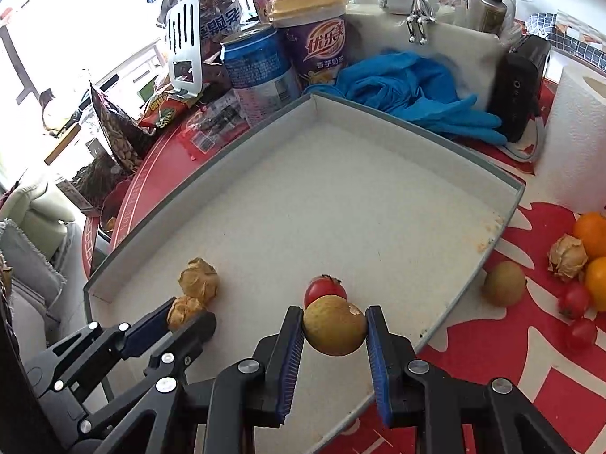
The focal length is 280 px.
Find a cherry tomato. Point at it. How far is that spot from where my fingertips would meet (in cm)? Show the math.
Where the fingertips would meet: at (336, 319), depth ≈ 12.9 cm
Cherry tomato: at (324, 287), depth ≈ 14.3 cm
Ahead = object depth - fingertip depth = 14.3 - 12.9 = 1.4 cm
Right of the fingertips ≈ -0.6 cm
Down from the fingertips ≈ -1.3 cm
Total distance = sqrt(ahead^2 + right^2 + down^2) = sqrt(1.4^2 + (-0.6)^2 + (-1.3)^2) = 2.0 cm
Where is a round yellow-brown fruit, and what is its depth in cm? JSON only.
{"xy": [335, 325], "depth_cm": 10.2}
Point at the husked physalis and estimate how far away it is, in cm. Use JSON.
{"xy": [183, 310], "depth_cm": 15.0}
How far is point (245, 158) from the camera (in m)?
0.23
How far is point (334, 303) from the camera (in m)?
0.11
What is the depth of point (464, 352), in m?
0.13
